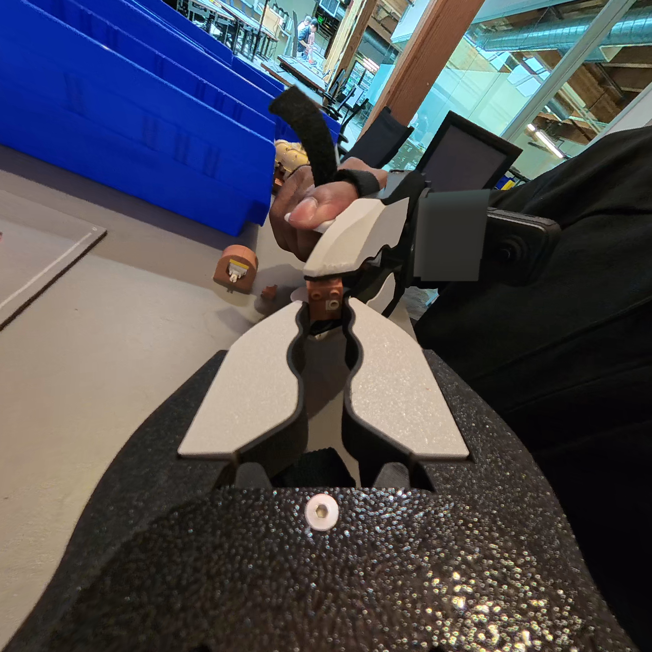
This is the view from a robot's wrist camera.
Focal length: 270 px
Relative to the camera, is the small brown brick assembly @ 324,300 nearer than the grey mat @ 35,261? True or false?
true

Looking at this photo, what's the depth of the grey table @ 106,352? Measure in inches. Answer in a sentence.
From the viewpoint of this photo, the grey table @ 106,352 is 6.1 inches away.

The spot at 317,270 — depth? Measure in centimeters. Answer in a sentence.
Relative to the camera, the spot at 317,270 sits at a depth of 11.5 centimeters.

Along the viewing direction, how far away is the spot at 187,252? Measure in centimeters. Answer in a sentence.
The camera sees the spot at 187,252 at a depth of 24.1 centimeters.

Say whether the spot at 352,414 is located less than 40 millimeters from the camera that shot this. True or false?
false

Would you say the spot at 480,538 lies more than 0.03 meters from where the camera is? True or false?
true

